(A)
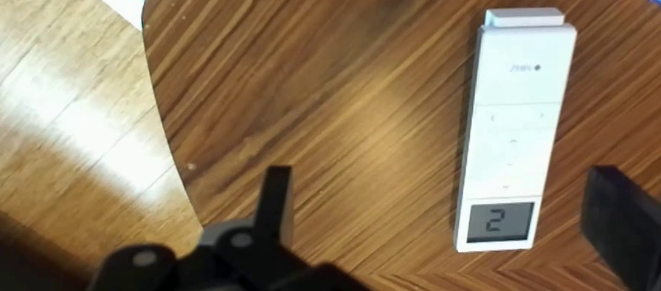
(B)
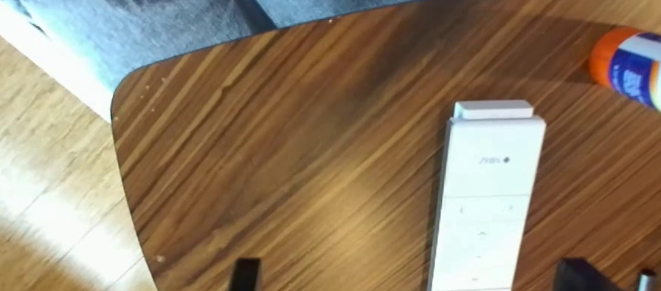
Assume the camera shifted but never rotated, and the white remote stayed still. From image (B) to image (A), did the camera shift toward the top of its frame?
No
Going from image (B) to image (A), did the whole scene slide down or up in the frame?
Up
